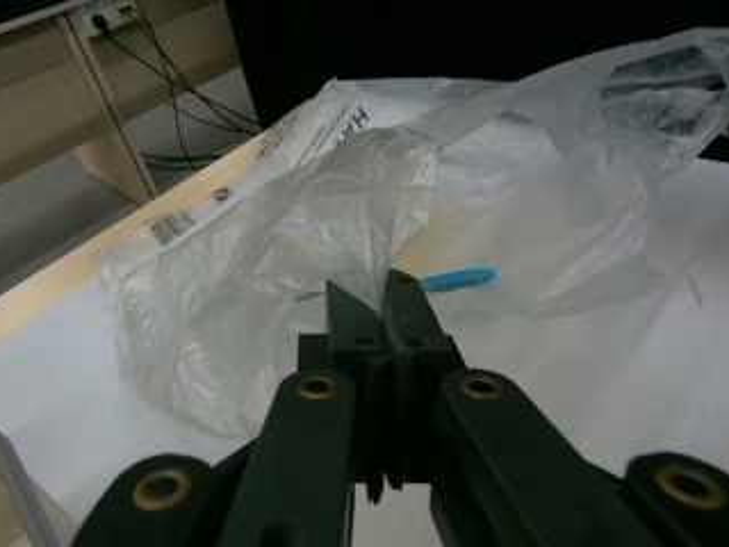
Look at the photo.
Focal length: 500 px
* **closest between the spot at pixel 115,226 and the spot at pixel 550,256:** The spot at pixel 550,256
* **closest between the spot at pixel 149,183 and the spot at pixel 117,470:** The spot at pixel 117,470
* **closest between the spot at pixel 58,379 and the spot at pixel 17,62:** The spot at pixel 58,379
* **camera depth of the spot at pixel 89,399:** 32.6 centimetres
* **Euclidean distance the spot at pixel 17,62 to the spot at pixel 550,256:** 154.9 centimetres
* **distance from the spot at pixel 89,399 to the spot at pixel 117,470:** 6.7 centimetres
